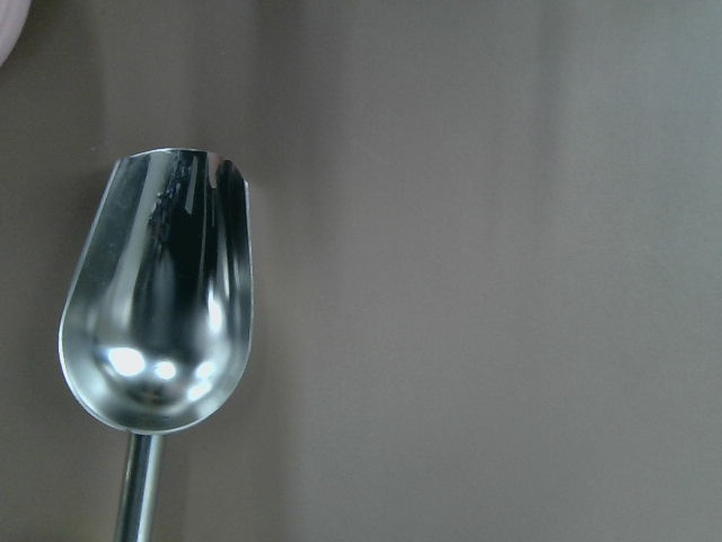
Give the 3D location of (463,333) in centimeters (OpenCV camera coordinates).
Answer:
(5.8, 3.7, 30.1)

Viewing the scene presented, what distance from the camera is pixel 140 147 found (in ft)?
0.945

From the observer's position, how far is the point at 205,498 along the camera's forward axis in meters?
0.319

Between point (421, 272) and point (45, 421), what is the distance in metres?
0.242

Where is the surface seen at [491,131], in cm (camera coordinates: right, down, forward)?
(7.0, -7.5, 28.4)

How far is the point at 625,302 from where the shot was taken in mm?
297

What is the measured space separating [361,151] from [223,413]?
0.568 feet

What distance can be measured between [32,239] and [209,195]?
0.362 ft

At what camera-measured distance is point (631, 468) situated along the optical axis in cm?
31.2

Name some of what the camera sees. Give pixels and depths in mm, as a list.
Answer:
- steel scoop (157, 305): 273 mm

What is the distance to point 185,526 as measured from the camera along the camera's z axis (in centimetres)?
32.2

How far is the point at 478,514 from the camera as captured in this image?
1.042 feet

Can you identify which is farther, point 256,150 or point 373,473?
point 373,473

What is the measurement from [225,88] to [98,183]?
3.50 inches

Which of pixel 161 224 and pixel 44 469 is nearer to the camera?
pixel 161 224

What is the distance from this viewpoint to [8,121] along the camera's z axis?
28.7cm

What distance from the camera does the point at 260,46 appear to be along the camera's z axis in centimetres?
27.9

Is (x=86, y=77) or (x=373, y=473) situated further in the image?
(x=373, y=473)
